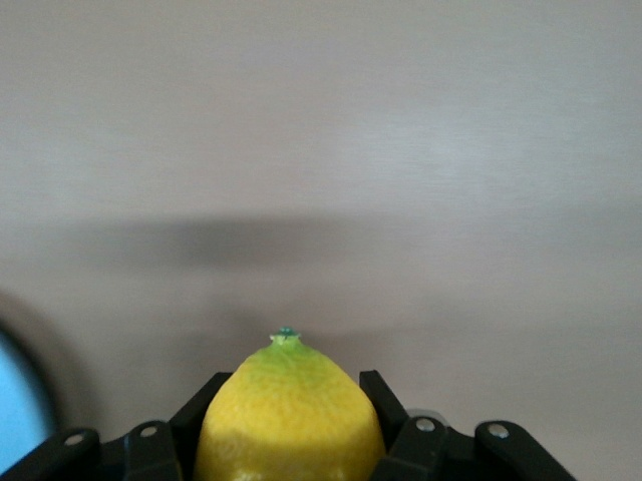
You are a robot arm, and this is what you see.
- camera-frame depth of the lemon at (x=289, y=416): 10.6 centimeters.
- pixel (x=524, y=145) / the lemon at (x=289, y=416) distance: 18.8 centimeters.
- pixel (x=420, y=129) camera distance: 21.3 centimeters.
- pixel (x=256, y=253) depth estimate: 22.7 centimeters.
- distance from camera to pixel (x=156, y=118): 22.1 centimeters.
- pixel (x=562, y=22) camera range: 20.3 centimeters.
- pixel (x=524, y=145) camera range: 21.1 centimeters.
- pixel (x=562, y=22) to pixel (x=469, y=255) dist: 13.2 centimeters.
